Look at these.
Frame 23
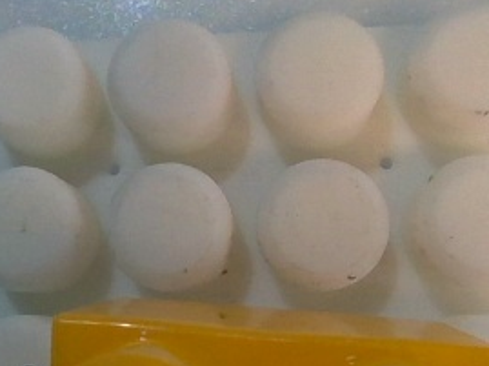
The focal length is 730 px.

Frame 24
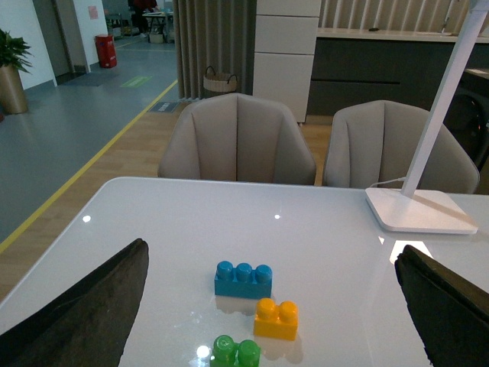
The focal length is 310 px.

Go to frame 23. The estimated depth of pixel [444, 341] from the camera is 9 cm.
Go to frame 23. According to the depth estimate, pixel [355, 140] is 16 cm from the camera.
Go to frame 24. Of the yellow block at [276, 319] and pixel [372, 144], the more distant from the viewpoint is pixel [372, 144].
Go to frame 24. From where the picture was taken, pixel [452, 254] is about 64 cm away.
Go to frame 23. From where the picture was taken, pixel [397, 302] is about 16 cm away.
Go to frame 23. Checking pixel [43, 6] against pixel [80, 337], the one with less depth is pixel [80, 337].
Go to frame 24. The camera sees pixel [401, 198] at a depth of 79 cm.
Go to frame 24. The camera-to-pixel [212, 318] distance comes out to 49 cm.
